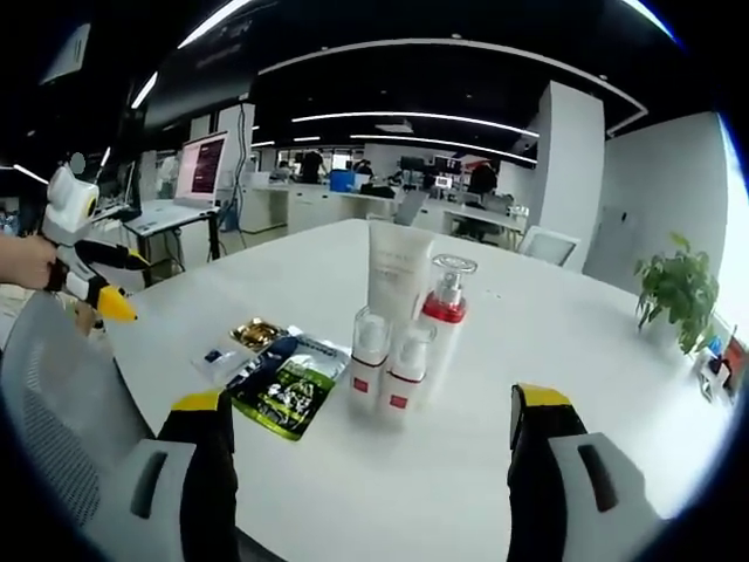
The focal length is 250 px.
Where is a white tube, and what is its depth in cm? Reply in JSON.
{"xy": [399, 248], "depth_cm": 21.5}
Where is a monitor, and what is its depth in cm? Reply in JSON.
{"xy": [199, 175], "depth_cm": 60.6}
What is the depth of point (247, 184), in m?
3.183
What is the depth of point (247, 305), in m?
0.416
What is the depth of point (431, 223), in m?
2.341
